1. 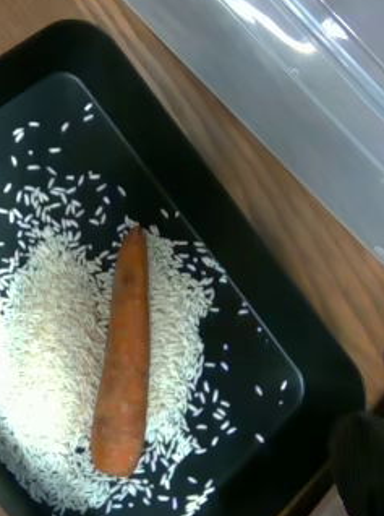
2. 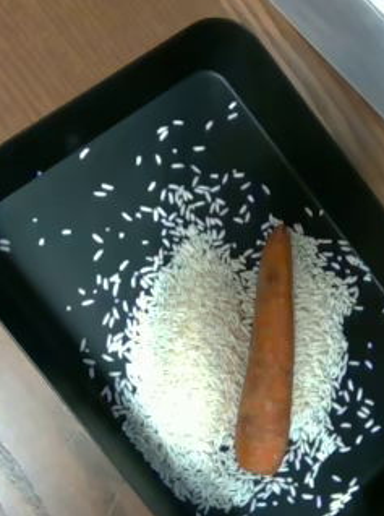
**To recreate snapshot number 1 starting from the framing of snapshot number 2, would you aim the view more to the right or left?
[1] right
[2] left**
[1]

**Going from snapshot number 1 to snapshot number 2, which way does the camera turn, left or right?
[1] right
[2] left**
[2]

